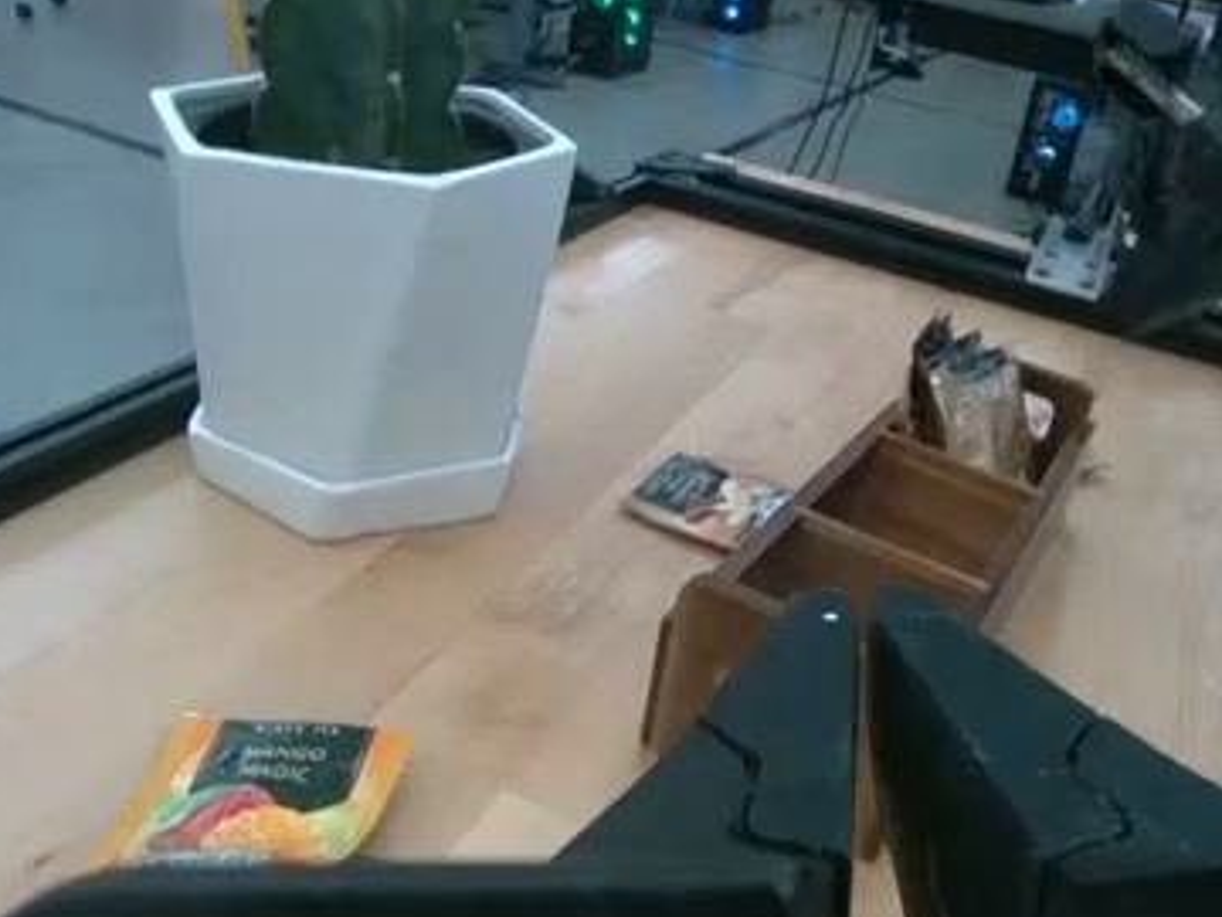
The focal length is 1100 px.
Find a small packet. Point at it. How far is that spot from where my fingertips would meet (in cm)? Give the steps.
Where the fingertips would meet: at (851, 614), depth ~ 11.0 cm
Small packet: at (269, 789), depth ~ 28.4 cm
Ahead = object depth - fingertip depth = 28.4 - 11.0 = 17.4 cm
Right of the fingertips ~ -13.5 cm
Down from the fingertips ~ 7.6 cm
Distance = sqrt(ahead**2 + right**2 + down**2) = sqrt(17.4**2 + (-13.5)**2 + 7.6**2) = 23.3 cm
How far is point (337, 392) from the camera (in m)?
0.366
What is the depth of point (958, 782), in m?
0.074
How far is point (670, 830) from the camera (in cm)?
6.1
